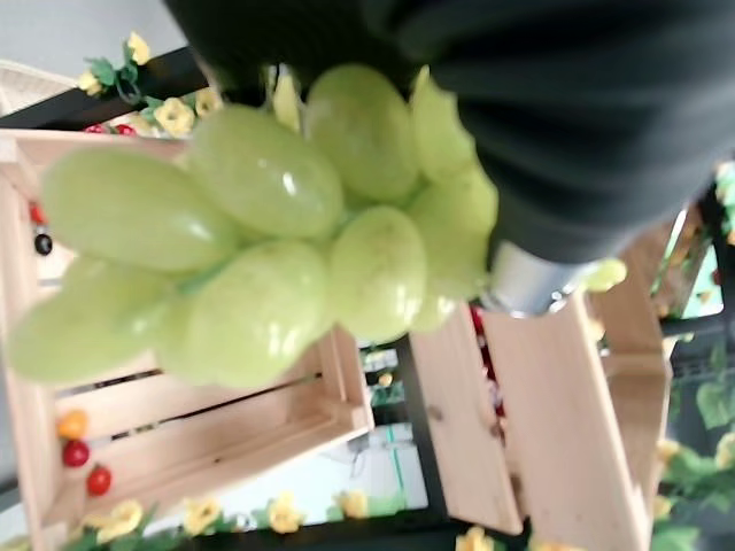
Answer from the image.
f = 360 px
If I'm looking through this camera, how far away is the point at (403, 255)? 0.085m
Depth reading at the point at (550, 386)? 0.228m
How far from the camera would you say the point at (215, 131) is? 0.079m
Depth estimate for the point at (28, 352), please. 0.074m
What's the as-the-crow-flies distance from the point at (403, 255) to the point at (294, 250)? 0.025m
Checking: how far is the point at (532, 180) from my camera right now? 0.063m
